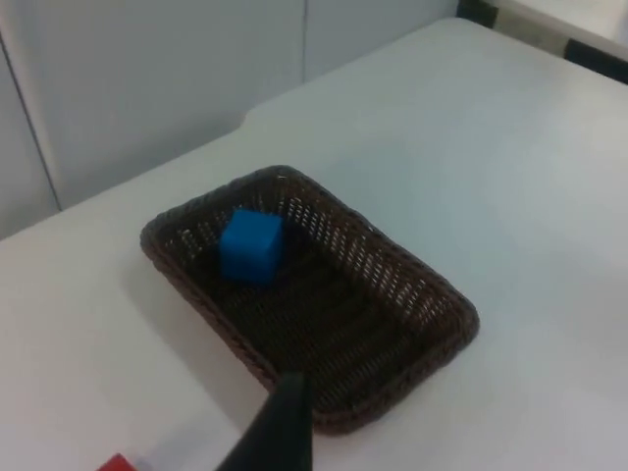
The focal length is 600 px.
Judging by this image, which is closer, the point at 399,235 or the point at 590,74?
the point at 399,235

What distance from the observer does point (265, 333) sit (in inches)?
22.17

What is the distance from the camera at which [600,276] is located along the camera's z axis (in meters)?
0.65

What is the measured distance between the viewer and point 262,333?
0.56 metres

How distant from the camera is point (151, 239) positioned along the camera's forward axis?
0.56m

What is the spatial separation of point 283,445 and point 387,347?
0.45 metres

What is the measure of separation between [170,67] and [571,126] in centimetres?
55.6

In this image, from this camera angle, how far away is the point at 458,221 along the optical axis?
2.309 ft

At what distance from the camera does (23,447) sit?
1.597ft

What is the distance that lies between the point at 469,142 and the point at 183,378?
1.659 ft

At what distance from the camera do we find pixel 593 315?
1.987ft

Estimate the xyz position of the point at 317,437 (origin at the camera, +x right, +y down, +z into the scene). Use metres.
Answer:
(0.000, 0.158, 0.501)

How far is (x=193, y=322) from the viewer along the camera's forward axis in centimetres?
58.4

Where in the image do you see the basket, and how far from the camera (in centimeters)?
(461, 315), 52.3 centimeters

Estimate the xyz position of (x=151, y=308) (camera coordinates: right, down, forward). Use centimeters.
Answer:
(-16.4, 6.1, 59.5)

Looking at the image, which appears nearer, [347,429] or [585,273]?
[347,429]

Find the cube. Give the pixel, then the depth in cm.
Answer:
(249,245), 56.5 cm

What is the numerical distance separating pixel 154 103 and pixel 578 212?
52.8 centimetres

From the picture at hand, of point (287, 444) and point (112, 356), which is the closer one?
point (287, 444)
